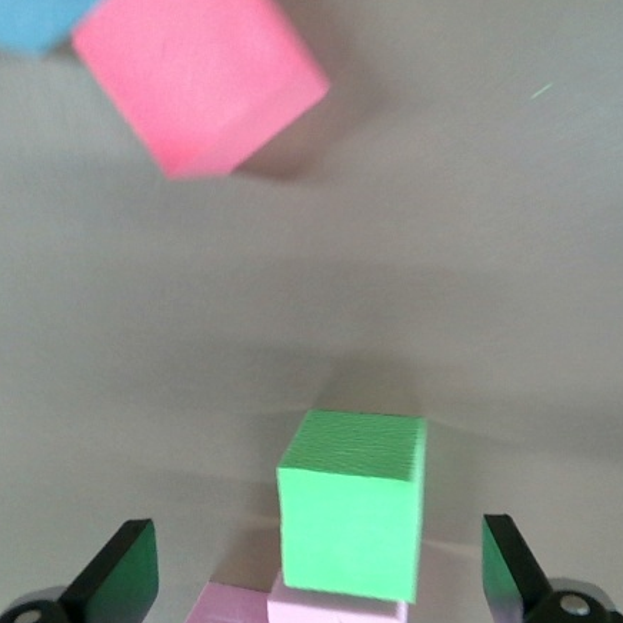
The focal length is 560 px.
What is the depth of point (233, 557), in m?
0.322
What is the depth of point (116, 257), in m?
0.284
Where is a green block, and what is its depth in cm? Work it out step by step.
Location: (350, 469)
Edge pixels: (343, 593), (355, 413)
Apparent span = sqrt((355 - 343)^2 + (593 - 413)^2) = 180 px
Actual span: about 8.3 cm
Depth = focal length * actual span / apparent span = 560 * 8.3 / 180 = 25.8 cm
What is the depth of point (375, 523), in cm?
23.2
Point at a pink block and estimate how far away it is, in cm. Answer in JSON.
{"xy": [202, 62], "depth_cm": 19.1}
